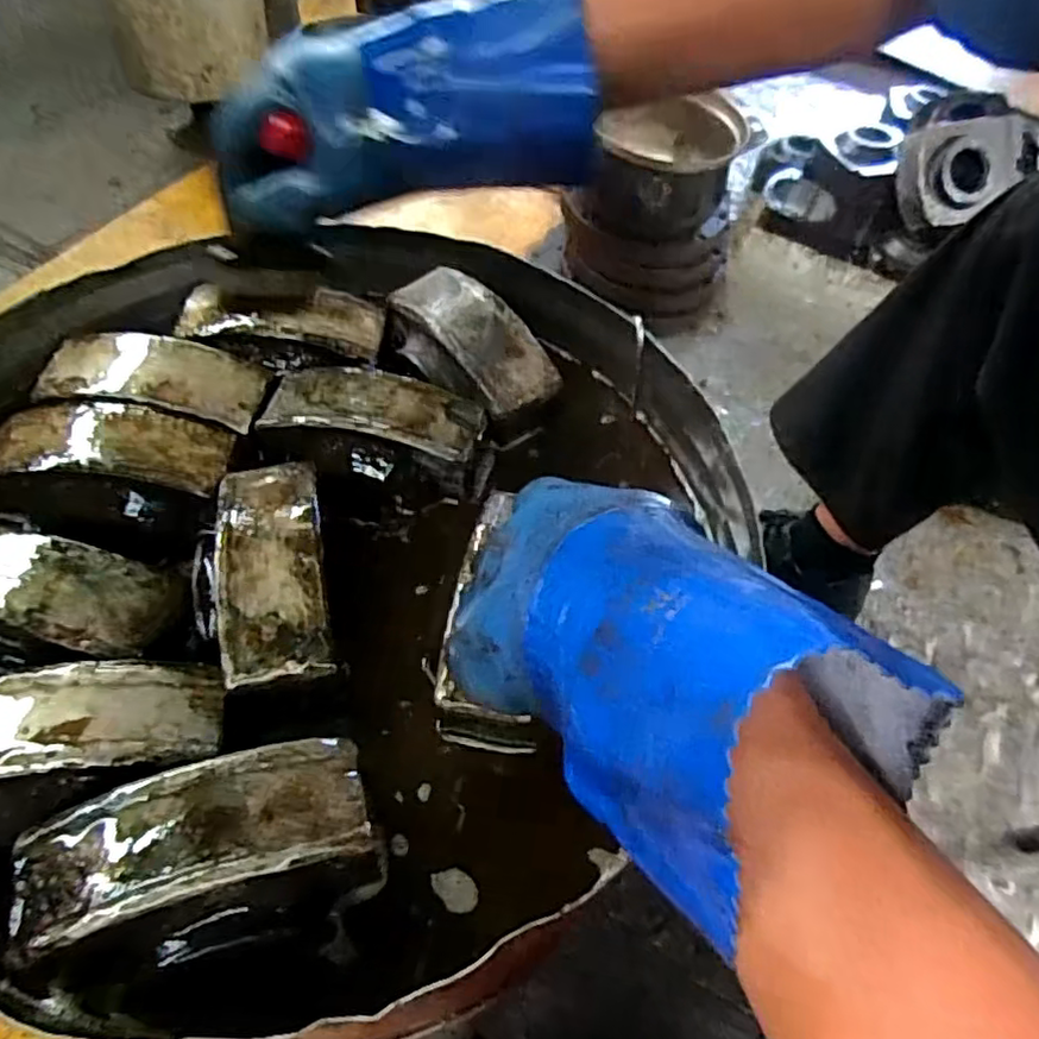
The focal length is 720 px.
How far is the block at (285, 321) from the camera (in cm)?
56.4
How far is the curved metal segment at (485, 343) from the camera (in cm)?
56.2
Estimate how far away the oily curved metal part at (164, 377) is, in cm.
52.4
